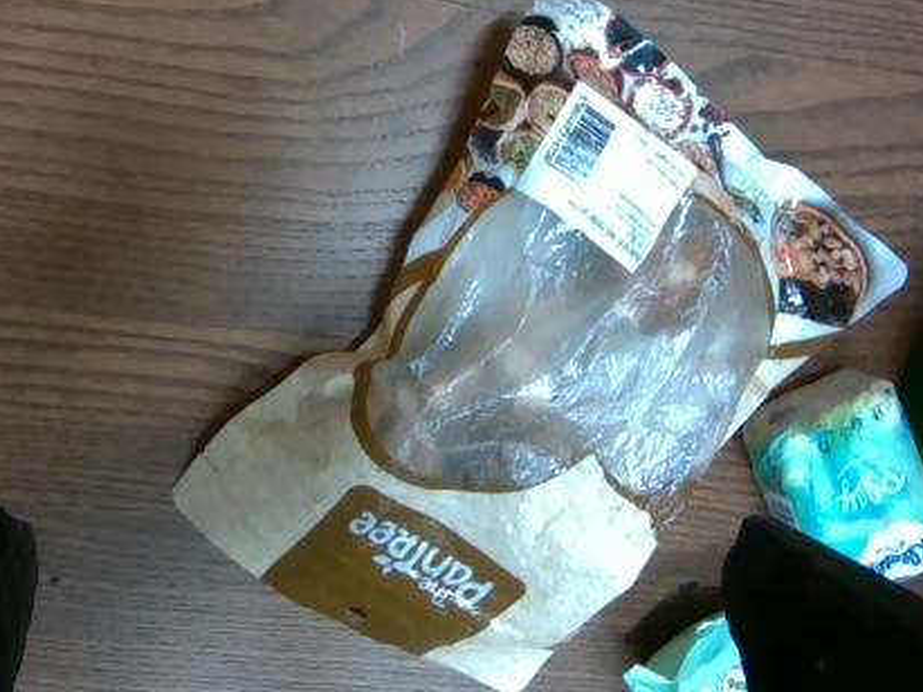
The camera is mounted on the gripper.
Alignment to the white barcode sticker located at x=607, y=176, two components please: lateral and vertical.
Right by 7.1 cm; up by 0.6 cm.

Would a 6.5 cm advance of the TCP along its approach vector fall short of the white barcode sticker located at x=607, y=176? Write 1 for yes and 0 for no.
1

Is the tan-and-brown crinkly plastic snack bag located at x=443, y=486 less than 30 cm from the gripper's fingertips? Write 1 for yes and 0 for no.
1

